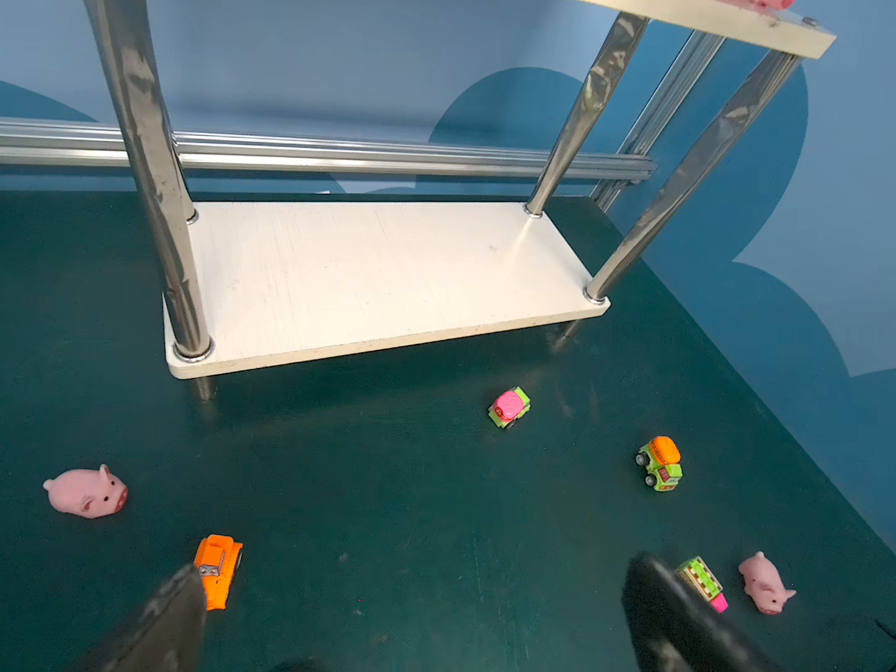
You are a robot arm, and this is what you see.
Would a small rightward shift of the gripper, as seen by the wrist camera, take it away from or toward the pink pig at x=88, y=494? Away from
Judging by the camera image, is 'the gripper is not to the left of the orange car' true or false? True
Is the pink pig less or more of a hazard to an arm working on the right side of the view than to one on the left? Less
Is the orange car closer to the image's left edge than to its right edge? Yes
